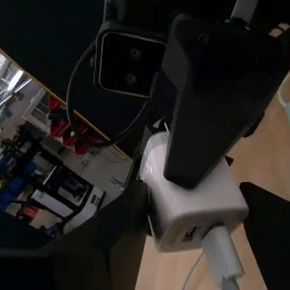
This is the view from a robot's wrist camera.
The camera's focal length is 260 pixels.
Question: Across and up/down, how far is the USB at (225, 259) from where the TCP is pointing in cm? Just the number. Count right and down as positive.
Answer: (1, 1)

